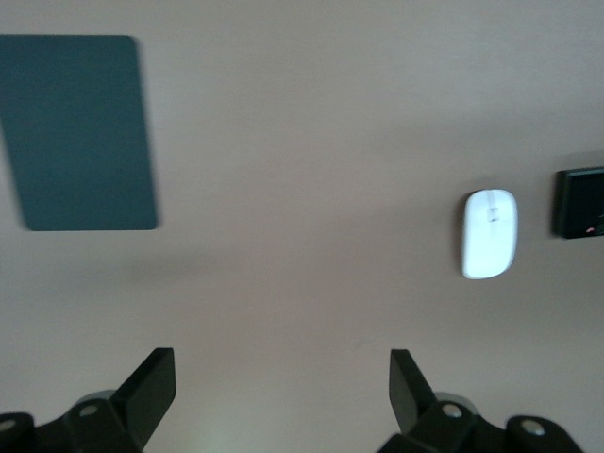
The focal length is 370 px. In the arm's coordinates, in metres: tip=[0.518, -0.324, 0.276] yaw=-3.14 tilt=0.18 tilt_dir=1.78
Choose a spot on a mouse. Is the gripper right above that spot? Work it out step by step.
Mouse: at (490, 234)
Going straight down, the gripper lands at: (286, 220)
Error right in the picture: about 0.237 m
Error up in the picture: about -0.017 m
Picture right, in the arm's axes = (cos(yaw), sin(yaw)) = (cos(-3.14), sin(-3.14)) = (-1.000, -0.002)
Picture up, in the arm's axes = (-sin(yaw), cos(yaw)) = (0.002, -1.000)
Move = error right * picture right + error up * picture up = 0.237 * (-1.000, -0.002) + (-0.017) * (0.002, -1.000) = (-0.237, 0.017) m
Target = tip + move = (0.518, -0.324) + (-0.237, 0.017) = (0.281, -0.307) m
Length of the move = sqrt((-0.237)^2 + 0.017^2) = 0.238 m
Lined up (within 0.02 m)? 0.238 >= 0.02, so no
